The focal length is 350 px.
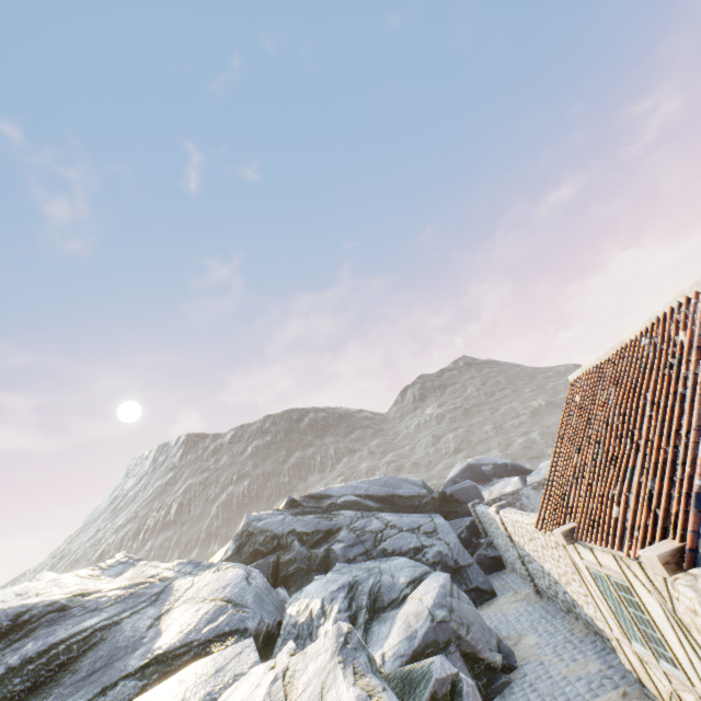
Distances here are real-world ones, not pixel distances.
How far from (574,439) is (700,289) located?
416 cm

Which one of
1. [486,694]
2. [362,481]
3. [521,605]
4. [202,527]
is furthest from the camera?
[202,527]

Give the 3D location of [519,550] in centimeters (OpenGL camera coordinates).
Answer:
(635, -750, -1315)

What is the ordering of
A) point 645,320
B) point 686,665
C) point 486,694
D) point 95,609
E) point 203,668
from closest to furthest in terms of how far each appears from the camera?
point 686,665 → point 645,320 → point 203,668 → point 486,694 → point 95,609

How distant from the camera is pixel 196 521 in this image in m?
78.6

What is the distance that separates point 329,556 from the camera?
16.6 meters

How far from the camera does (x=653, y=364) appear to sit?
6184 millimetres

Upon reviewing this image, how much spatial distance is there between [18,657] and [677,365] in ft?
49.7

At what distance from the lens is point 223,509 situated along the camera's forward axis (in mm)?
79562

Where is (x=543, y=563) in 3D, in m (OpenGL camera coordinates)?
(6.06, -6.68, -10.98)

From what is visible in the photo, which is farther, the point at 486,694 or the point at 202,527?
the point at 202,527

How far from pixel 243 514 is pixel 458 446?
161 ft

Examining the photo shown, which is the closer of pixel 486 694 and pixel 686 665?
pixel 686 665

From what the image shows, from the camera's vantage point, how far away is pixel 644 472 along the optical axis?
5.33 meters

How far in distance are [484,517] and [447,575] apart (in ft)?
25.8

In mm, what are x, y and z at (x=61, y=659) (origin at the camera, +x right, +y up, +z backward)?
(-7282, -7807, -8844)

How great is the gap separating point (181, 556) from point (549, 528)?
270 feet

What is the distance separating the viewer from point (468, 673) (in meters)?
8.21

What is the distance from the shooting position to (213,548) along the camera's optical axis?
70.9 meters

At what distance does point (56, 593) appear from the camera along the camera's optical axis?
11.3m

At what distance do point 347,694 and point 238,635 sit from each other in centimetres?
667

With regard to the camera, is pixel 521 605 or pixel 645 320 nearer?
pixel 645 320

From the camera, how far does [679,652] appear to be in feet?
16.4
